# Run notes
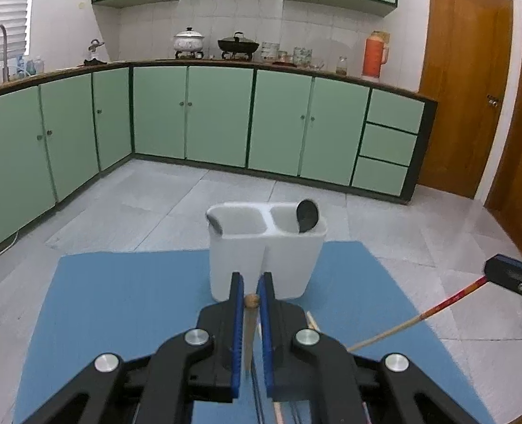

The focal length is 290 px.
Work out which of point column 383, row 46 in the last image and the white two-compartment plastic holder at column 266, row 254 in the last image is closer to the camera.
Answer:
white two-compartment plastic holder at column 266, row 254 in the last image
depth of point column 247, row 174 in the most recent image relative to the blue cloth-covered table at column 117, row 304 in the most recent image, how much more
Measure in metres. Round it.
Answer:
1.69
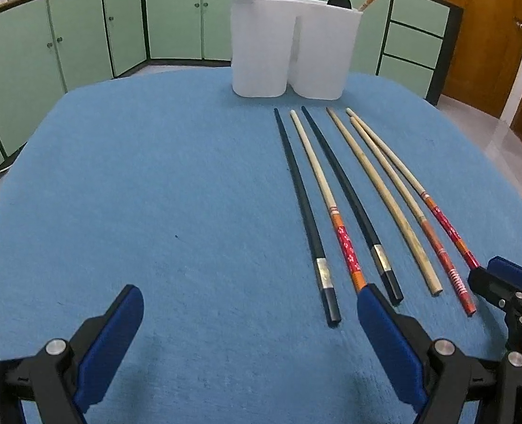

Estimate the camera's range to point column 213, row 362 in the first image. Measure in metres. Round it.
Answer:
0.07
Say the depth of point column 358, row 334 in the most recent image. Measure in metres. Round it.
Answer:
0.14
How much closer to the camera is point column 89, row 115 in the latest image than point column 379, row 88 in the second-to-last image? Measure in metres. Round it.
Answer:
1.27
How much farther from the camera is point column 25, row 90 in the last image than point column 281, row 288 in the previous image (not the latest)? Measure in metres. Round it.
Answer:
0.54
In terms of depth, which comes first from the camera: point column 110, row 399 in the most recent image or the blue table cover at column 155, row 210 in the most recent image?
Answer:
point column 110, row 399 in the most recent image
